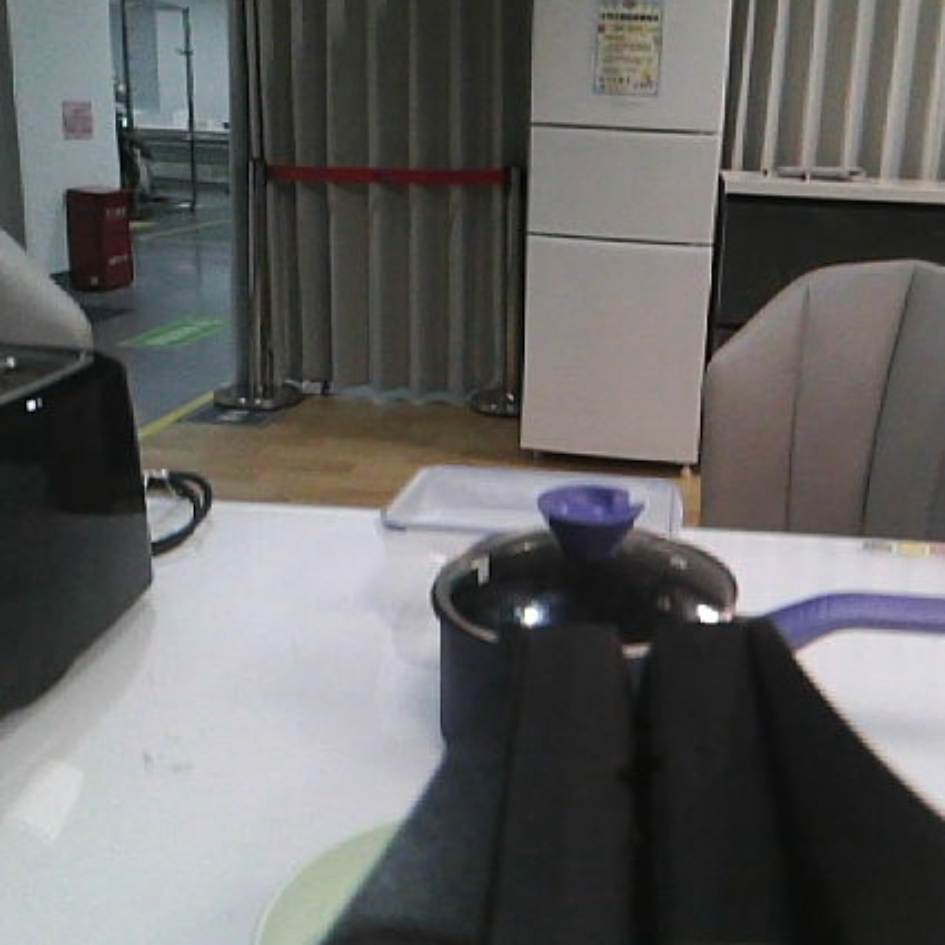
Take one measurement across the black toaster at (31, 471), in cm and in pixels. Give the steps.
True size: about 22.4 cm
Endpoints: (31, 347), (31, 701)
Apparent size = 701 - 347 = 354 px
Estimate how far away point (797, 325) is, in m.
1.659
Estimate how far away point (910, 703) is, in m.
0.691
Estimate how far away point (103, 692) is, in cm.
65.3
